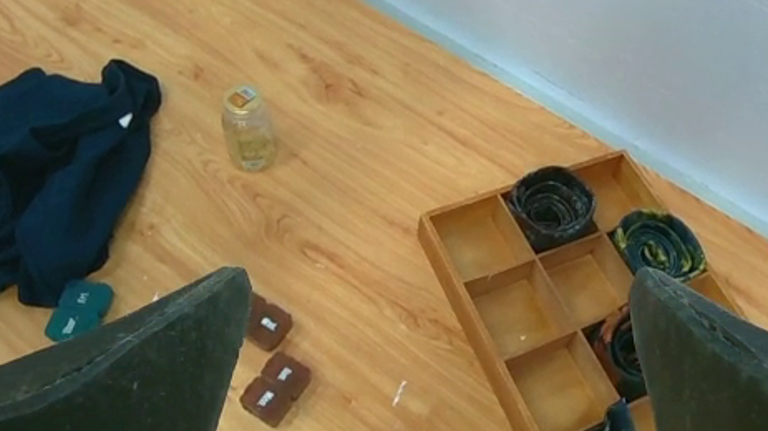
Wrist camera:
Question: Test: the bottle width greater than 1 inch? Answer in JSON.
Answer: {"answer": true}

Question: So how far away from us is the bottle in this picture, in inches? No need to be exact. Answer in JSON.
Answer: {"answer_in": 26}

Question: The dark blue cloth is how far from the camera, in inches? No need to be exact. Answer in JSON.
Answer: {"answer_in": 24}

